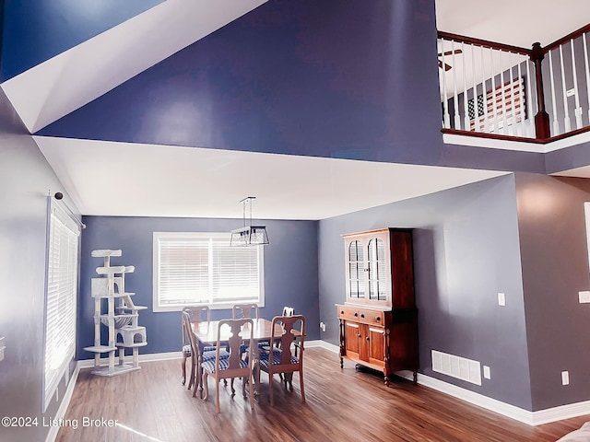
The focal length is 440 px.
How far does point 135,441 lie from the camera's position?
3.78 meters

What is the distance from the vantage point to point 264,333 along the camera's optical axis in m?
5.12

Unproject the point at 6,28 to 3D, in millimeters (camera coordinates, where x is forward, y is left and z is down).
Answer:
(1864, 1213, -813)

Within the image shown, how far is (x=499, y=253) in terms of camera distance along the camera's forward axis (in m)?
4.43

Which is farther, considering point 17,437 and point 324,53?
point 324,53

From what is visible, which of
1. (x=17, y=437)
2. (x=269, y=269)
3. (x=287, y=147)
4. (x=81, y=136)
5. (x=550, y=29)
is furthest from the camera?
(x=269, y=269)

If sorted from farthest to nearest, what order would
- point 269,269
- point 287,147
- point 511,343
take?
point 269,269, point 511,343, point 287,147

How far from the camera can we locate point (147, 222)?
7.22m

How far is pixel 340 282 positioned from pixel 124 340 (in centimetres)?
346

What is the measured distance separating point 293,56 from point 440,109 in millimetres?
1480

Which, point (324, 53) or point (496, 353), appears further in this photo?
point (496, 353)

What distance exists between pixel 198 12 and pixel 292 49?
0.95m

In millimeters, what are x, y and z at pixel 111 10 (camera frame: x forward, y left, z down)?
(2064, 857, -982)

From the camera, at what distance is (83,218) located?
268 inches

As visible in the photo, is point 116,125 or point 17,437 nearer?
point 17,437

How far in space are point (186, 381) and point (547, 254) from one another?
4407mm

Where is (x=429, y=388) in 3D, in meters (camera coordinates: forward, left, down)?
(5.20, -1.58, 1.97)

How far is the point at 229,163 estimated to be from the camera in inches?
139

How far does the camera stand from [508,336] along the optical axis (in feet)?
14.1

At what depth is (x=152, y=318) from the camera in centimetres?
714

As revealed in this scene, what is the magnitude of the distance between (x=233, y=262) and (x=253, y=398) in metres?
3.26

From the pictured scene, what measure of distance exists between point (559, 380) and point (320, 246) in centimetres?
459

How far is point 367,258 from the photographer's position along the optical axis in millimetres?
5902
